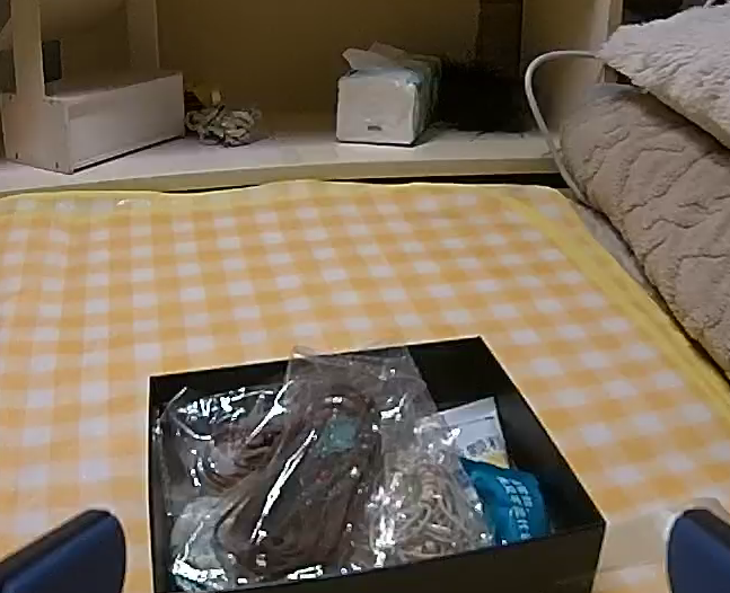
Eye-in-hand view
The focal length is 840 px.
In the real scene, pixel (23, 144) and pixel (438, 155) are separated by 46.2 centimetres, point to point.
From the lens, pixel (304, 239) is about 75.6 centimetres away.
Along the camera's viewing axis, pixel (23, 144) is 87.2 centimetres out.
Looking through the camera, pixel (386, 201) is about 83.0 centimetres away.
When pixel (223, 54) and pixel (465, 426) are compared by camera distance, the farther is pixel (223, 54).
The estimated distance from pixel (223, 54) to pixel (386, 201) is 34.6 centimetres.
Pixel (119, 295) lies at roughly 67.2 centimetres from the camera.
